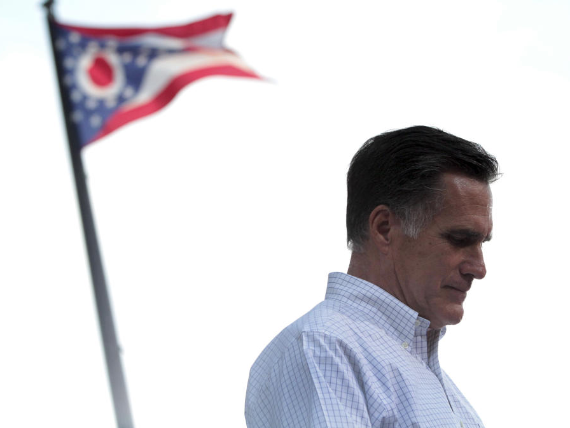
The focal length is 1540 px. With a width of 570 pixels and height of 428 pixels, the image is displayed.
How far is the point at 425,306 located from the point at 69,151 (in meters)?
3.58

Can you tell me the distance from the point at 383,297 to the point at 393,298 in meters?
0.03

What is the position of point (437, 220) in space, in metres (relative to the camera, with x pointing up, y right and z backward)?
(-0.02, 0.47, -4.72)

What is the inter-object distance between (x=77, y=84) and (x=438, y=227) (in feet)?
13.2

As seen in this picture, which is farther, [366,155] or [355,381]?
[366,155]

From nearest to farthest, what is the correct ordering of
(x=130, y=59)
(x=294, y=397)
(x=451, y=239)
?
(x=294, y=397) → (x=451, y=239) → (x=130, y=59)

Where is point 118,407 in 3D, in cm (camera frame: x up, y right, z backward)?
(-81, -70, -642)

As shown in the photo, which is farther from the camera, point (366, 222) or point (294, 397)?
point (366, 222)

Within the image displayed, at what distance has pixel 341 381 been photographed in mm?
3827

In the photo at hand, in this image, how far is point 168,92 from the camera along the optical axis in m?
8.68

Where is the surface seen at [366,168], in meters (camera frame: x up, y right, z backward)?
(0.15, 0.27, -5.06)

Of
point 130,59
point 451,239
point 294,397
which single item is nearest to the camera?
point 294,397

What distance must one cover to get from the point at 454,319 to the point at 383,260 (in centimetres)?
29

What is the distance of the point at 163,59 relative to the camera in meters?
8.78

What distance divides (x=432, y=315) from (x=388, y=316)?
8.5 inches

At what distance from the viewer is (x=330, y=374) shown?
385 centimetres

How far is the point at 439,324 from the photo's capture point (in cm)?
479

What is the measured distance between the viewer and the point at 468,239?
187 inches

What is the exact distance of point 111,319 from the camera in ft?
22.9

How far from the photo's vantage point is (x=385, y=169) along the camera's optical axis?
16.1ft

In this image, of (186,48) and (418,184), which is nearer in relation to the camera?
(418,184)

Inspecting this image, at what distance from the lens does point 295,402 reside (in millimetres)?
3869

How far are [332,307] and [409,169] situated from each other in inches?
21.7
